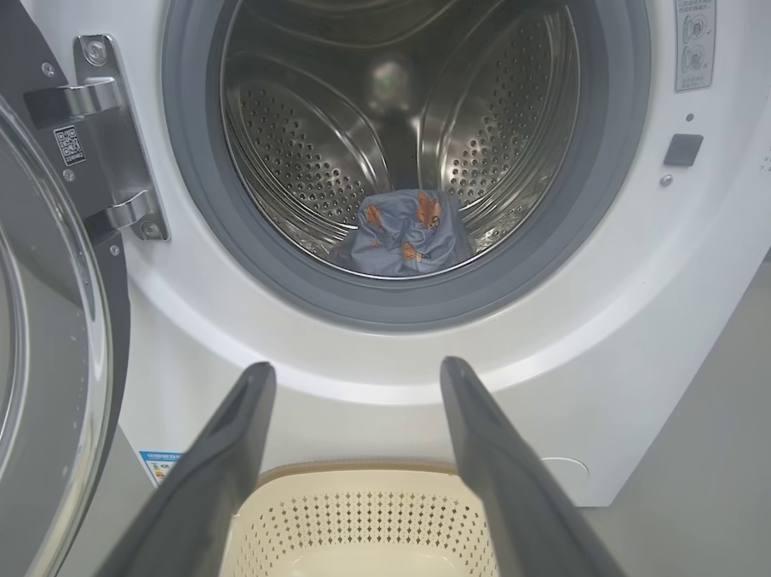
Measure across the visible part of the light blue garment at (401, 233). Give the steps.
Actual size ≈ 13.4 cm
Edge pixels: (350, 233), (466, 233)
Size in the image = 466 − 350 = 116 px
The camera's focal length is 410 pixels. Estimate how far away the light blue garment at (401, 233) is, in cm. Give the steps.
Distance = focal length × actual size / size in the image = 410 × 13.4 / 116 = 47.4 cm
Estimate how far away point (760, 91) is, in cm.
24.5
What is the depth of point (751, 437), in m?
0.612
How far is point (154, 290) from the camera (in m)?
0.338
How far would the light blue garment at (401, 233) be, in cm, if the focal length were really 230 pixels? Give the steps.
Distance = focal length × actual size / size in the image = 230 × 13.4 / 116 = 26.6 cm
